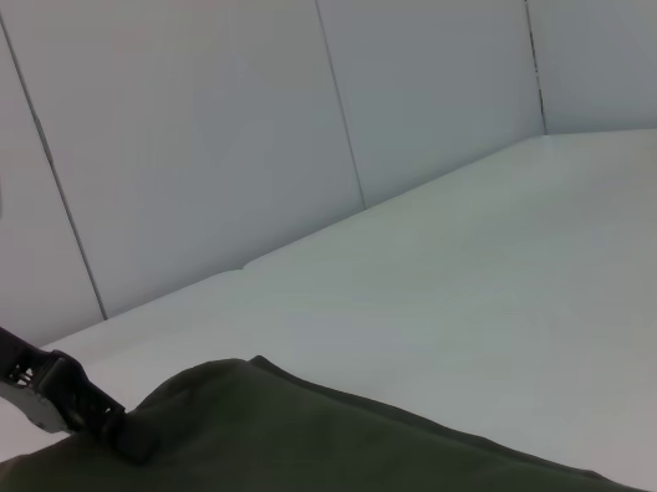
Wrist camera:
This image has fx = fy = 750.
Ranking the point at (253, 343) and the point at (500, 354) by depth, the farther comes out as the point at (253, 343).
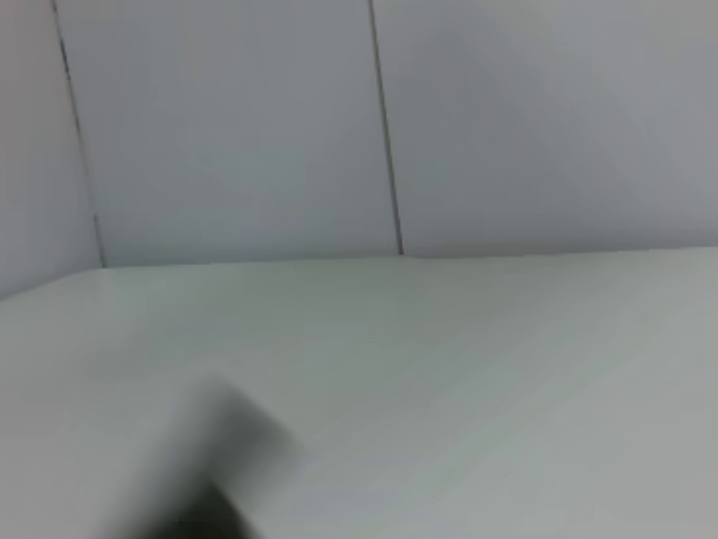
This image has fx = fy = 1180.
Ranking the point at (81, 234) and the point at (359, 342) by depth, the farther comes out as the point at (81, 234).
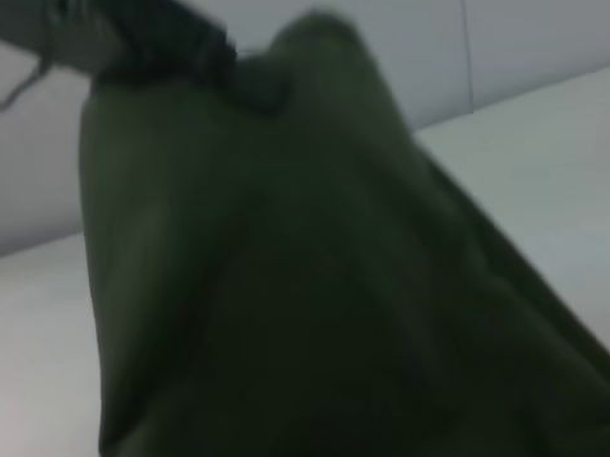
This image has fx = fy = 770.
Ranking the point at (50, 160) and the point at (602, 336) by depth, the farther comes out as the point at (50, 160).
